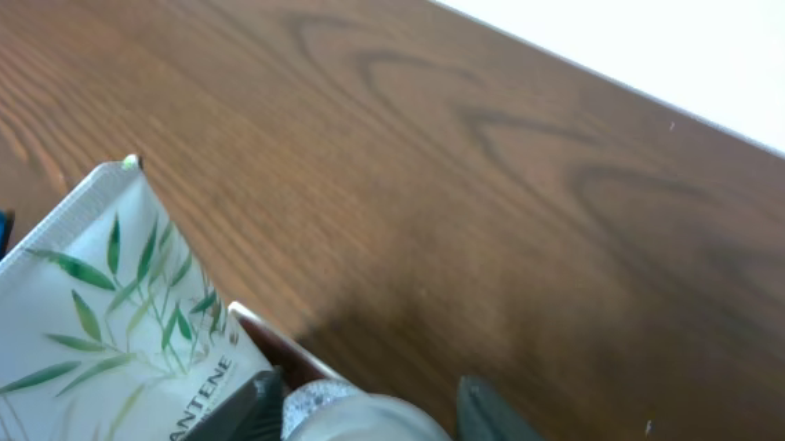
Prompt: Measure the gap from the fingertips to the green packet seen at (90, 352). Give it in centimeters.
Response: approximately 6.0 cm

